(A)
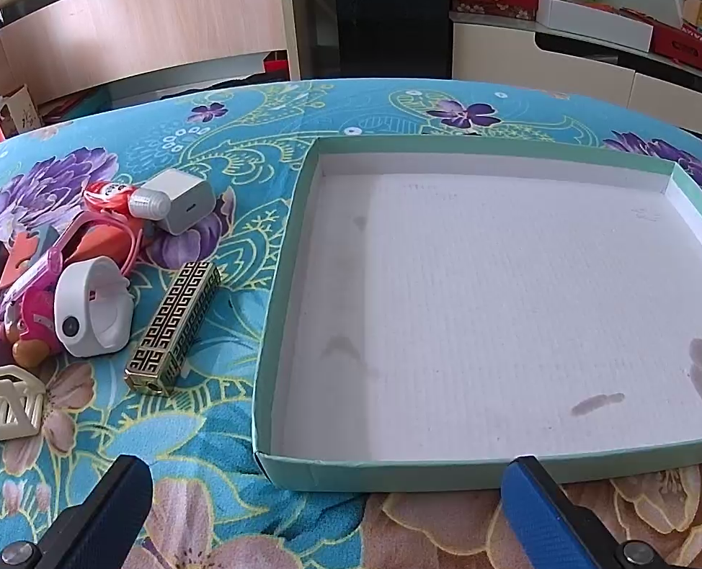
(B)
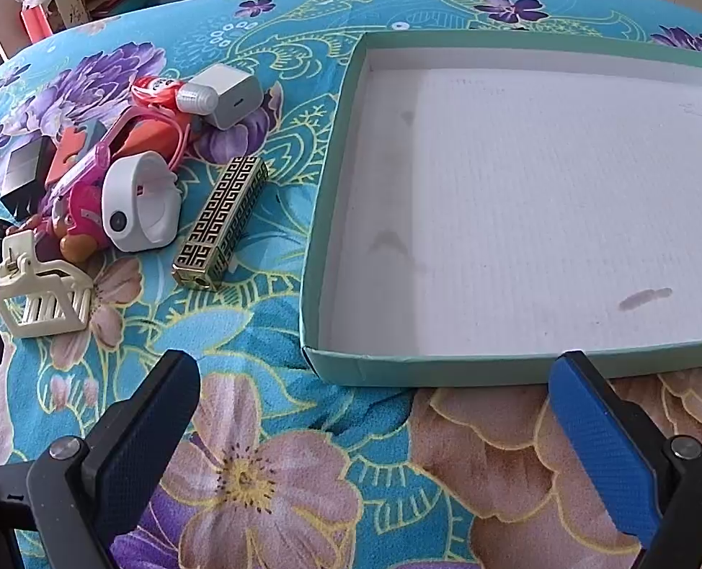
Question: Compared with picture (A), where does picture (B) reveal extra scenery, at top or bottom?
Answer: bottom

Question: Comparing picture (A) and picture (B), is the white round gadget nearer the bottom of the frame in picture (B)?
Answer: no

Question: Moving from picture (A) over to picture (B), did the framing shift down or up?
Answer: down

